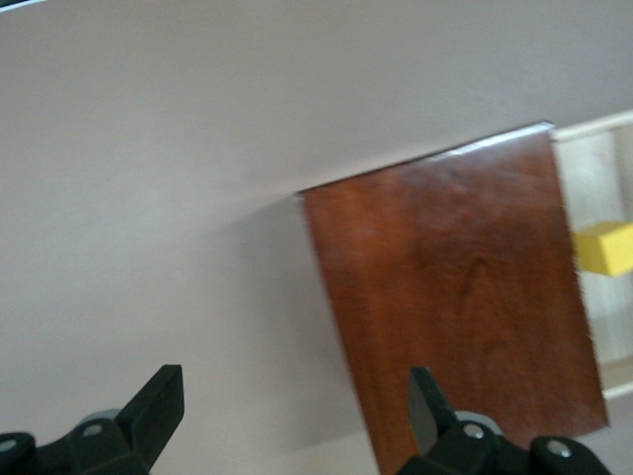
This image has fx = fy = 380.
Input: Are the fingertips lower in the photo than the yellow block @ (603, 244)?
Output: Yes.
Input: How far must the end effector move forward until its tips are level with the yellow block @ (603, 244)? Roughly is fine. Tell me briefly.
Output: Looking down the gripper's axis, the fingertips are behind the yellow block @ (603, 244) by 11 inches.
